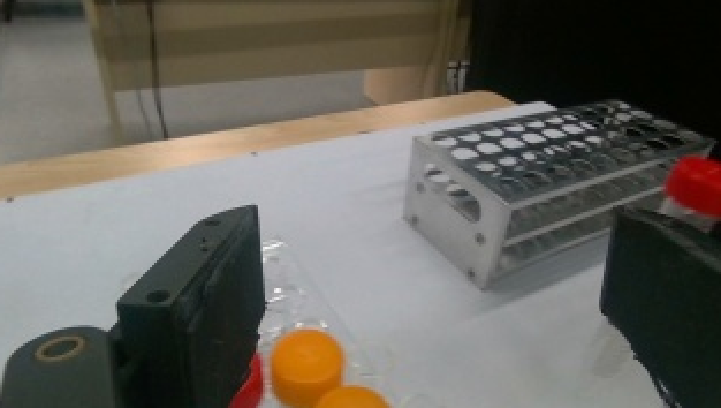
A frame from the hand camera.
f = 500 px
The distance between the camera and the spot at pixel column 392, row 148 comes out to 0.520 meters.
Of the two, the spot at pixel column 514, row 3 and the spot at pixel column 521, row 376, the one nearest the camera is the spot at pixel column 521, row 376.
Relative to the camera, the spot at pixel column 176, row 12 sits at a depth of 1.471 meters.
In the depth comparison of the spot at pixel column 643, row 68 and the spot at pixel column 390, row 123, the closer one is the spot at pixel column 390, row 123.
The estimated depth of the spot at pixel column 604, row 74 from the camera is 1.246 meters.
